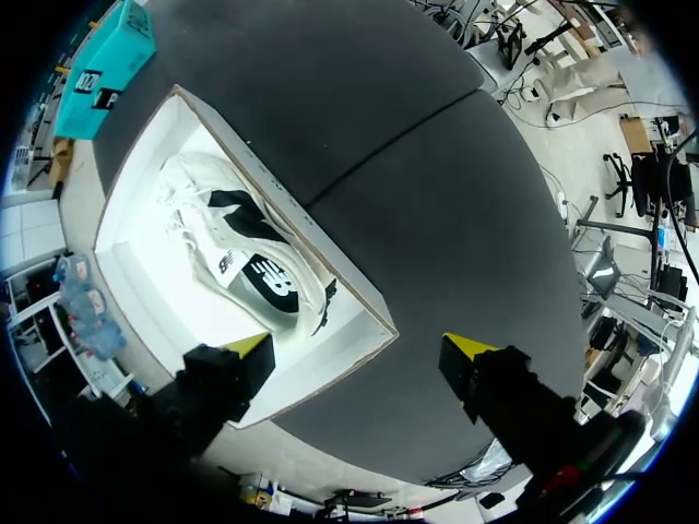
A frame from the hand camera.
Question: which is nearer, the spot at pixel (x=236, y=414) or the spot at pixel (x=531, y=137)
Answer: I'd say the spot at pixel (x=236, y=414).

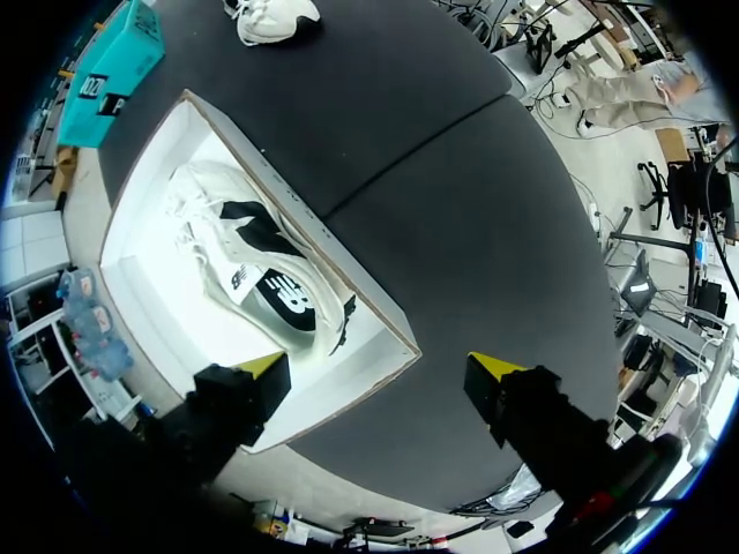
Question: which is nearer, the spot at pixel (x=547, y=338) or the spot at pixel (x=389, y=91)
Answer: I'd say the spot at pixel (x=389, y=91).

